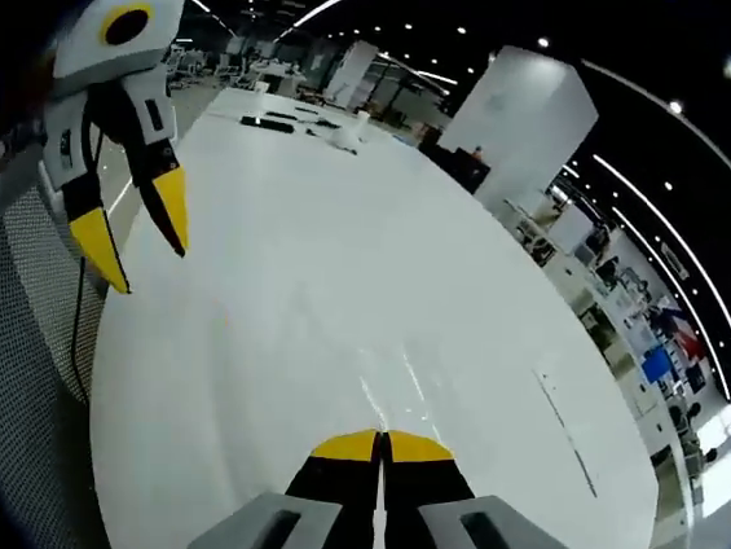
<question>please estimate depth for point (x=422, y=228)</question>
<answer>583 mm.</answer>
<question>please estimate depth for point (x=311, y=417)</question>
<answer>193 mm.</answer>
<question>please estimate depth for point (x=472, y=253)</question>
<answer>634 mm.</answer>
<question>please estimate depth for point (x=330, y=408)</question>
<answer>207 mm.</answer>
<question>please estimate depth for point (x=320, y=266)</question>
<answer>336 mm.</answer>
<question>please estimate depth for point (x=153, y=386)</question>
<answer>146 mm.</answer>
